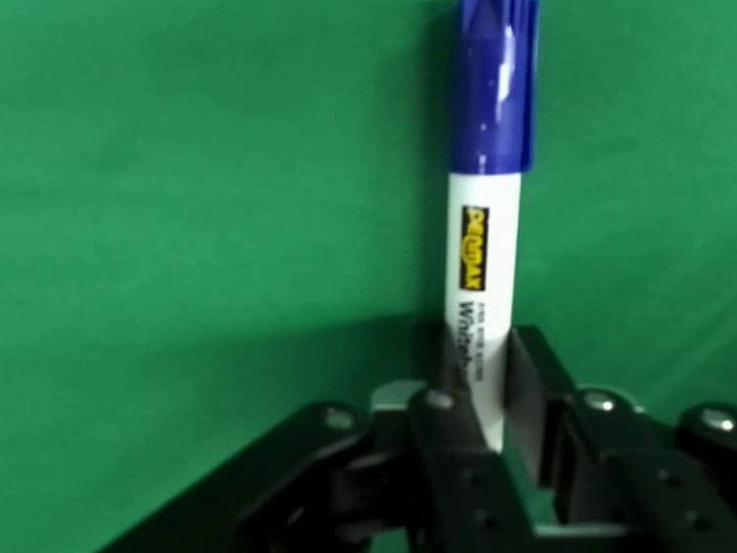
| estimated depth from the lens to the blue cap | 0.147 m |
